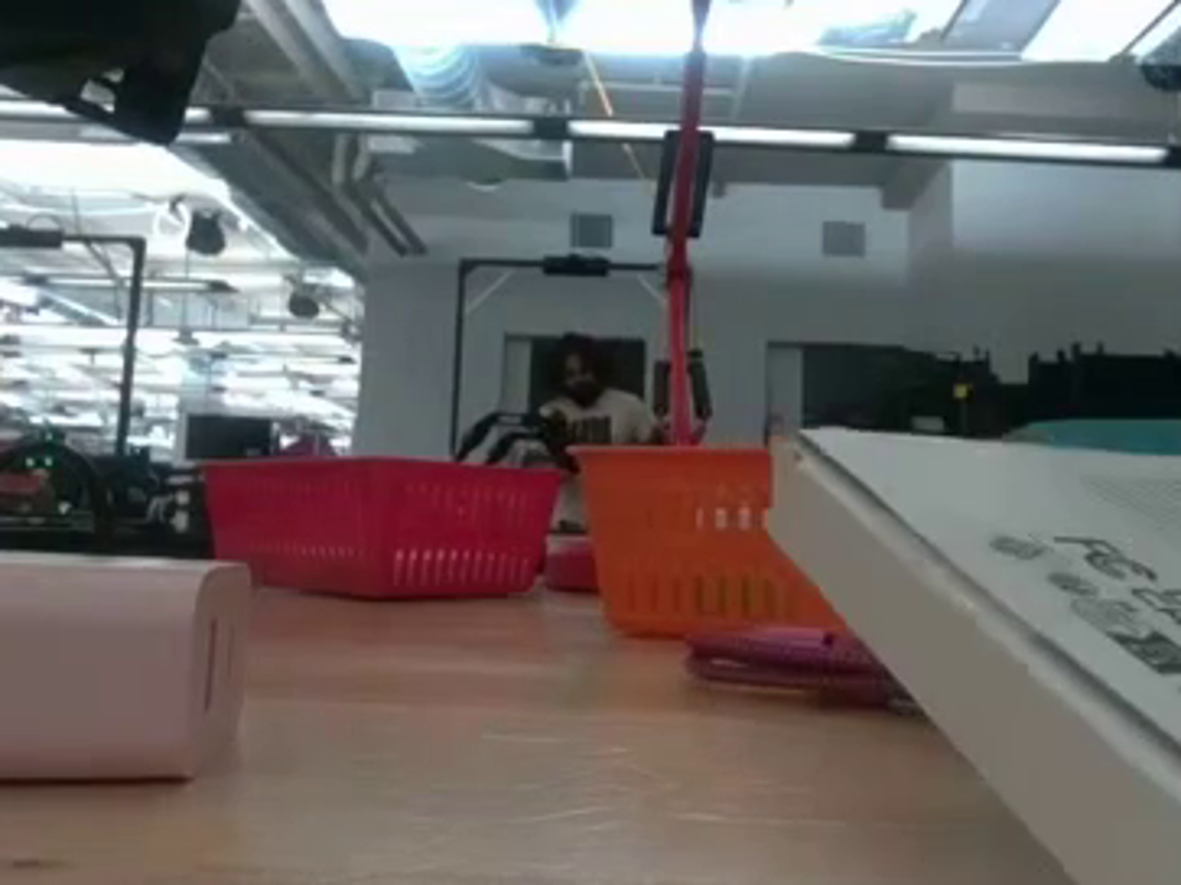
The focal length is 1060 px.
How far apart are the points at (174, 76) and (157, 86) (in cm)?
0.8
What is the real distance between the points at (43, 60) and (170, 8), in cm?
4.5
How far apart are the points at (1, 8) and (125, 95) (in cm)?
11.0
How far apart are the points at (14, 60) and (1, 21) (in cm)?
2.8
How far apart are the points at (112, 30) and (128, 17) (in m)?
0.009
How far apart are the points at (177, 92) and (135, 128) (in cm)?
2.4
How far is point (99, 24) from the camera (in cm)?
23.5
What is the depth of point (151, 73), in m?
0.338
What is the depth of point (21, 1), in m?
0.231
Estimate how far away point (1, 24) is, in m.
0.232
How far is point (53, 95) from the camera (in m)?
0.278
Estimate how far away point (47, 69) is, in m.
0.260
